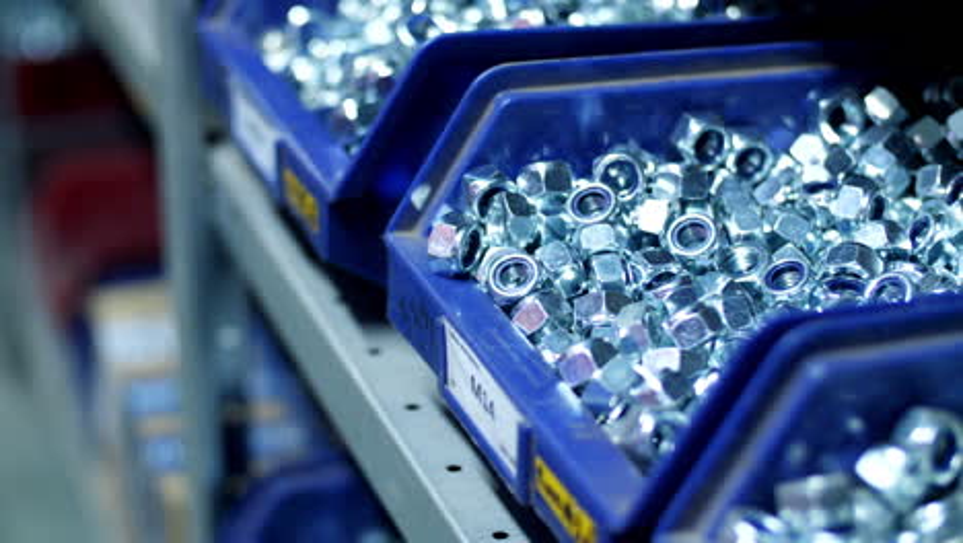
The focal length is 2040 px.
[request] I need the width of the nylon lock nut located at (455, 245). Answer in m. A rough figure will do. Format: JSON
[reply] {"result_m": 0.02}
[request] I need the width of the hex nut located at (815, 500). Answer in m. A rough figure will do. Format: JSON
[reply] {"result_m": 0.02}
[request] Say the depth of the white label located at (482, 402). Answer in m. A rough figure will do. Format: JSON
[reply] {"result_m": 0.65}
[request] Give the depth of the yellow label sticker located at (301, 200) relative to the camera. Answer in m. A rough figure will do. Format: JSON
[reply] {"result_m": 0.80}
